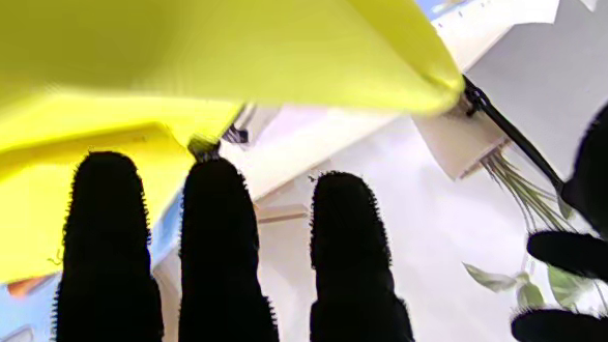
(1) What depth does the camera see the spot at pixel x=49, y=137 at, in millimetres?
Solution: I'd estimate 166mm.
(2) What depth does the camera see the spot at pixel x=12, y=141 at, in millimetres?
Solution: I'd estimate 155mm.
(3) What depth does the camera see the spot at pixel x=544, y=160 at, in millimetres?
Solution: I'd estimate 1033mm.
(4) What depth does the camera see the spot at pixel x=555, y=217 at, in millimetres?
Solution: I'd estimate 996mm.
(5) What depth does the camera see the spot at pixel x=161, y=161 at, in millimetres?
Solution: I'd estimate 205mm.
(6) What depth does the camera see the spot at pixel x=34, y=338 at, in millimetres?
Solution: I'd estimate 267mm.
